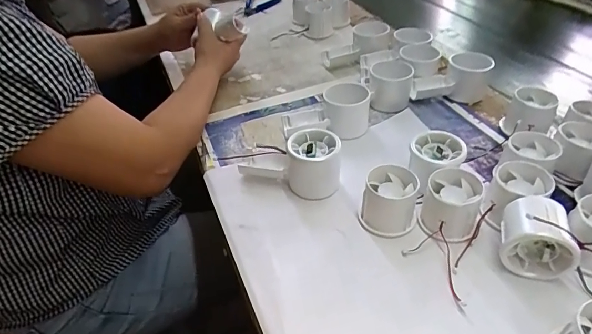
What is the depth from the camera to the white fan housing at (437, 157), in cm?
44.4
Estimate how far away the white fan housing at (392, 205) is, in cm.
40.8
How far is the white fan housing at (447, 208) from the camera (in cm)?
39.8
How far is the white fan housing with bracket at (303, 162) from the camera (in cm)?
45.5
